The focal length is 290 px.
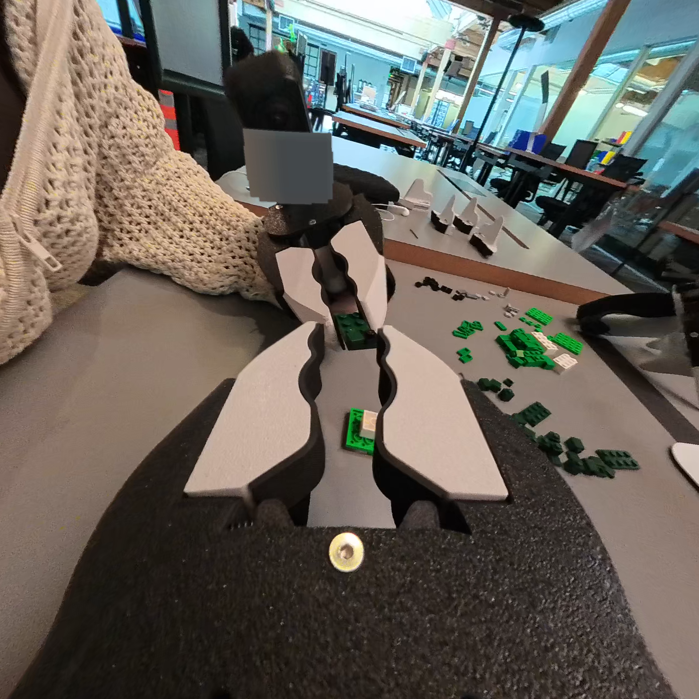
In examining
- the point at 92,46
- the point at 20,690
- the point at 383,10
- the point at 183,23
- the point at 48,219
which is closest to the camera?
the point at 20,690

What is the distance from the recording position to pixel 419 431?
76mm

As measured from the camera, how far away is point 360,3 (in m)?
4.82

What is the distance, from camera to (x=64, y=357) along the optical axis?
0.664 ft

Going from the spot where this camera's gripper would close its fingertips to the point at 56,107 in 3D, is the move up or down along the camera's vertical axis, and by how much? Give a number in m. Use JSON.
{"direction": "up", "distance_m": 0.128}

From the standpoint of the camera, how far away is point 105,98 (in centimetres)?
23.5

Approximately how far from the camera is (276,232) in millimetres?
219

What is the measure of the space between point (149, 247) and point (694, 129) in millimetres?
5942

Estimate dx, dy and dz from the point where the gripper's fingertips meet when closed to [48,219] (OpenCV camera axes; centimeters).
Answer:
(-16.5, -6.2, 1.7)

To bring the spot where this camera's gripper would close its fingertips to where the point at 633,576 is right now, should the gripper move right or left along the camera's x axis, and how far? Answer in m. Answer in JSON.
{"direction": "right", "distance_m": 0.174}

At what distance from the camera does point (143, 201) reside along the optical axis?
289mm

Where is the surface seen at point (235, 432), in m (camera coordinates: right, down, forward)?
(-0.029, 0.021, 0.075)

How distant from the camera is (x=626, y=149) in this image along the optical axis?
4.13 meters

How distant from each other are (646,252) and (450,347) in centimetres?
521.0

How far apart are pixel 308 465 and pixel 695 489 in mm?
359

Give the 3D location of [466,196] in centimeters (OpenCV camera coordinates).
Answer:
(37.9, -49.5, 95.0)

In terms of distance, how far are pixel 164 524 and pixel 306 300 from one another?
14.0cm

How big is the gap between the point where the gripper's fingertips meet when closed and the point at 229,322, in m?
0.17

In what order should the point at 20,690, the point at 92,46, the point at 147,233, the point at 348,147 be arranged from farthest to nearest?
the point at 348,147 > the point at 147,233 > the point at 92,46 > the point at 20,690

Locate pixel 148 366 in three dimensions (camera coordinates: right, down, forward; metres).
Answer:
(-0.146, 0.012, 0.213)

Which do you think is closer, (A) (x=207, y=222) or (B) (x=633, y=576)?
(B) (x=633, y=576)

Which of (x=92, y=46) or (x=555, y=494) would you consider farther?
(x=92, y=46)

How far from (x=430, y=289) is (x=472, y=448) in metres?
0.37

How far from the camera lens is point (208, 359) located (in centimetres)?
23.1

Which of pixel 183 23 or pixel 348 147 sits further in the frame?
pixel 348 147

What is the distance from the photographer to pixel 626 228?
4.00 m

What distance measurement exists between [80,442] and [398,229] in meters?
0.47
